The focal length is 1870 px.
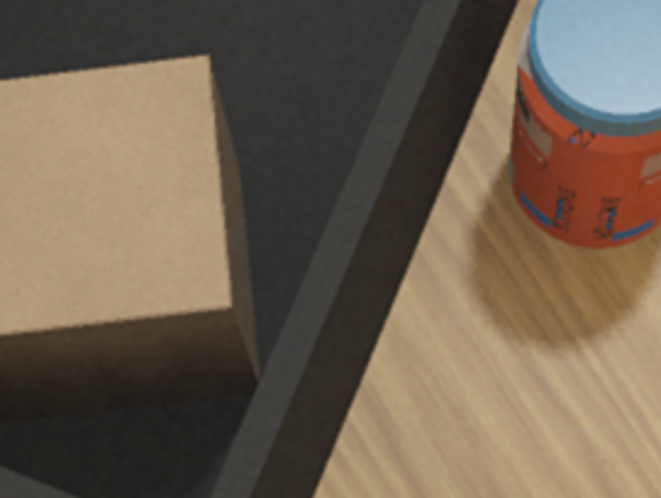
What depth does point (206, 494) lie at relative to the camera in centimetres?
63.4

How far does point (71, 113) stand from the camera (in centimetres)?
57.5

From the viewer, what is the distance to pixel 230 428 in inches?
25.24

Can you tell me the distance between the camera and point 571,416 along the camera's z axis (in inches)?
25.16

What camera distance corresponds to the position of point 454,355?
2.128ft

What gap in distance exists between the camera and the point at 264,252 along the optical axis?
662 mm

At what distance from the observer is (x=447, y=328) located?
0.652 m

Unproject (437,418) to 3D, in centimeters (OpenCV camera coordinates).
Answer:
(3.7, 5.8, 64.1)

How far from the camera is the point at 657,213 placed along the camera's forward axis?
0.637 metres

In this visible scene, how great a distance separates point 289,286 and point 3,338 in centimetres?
13.1

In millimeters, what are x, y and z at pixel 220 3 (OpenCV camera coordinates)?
(-41, -91, 695)
